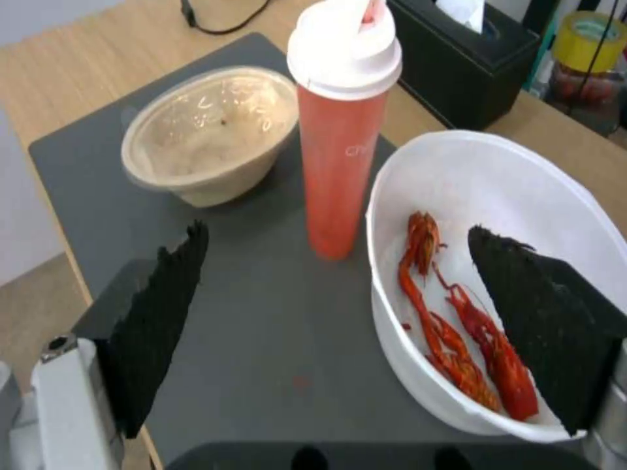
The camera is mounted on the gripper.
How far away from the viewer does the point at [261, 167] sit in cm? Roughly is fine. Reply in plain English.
Roughly 38 cm from the viewpoint.
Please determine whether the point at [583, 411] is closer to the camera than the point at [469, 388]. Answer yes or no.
yes
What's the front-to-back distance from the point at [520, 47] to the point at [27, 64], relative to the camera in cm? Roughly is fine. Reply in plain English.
9 cm.
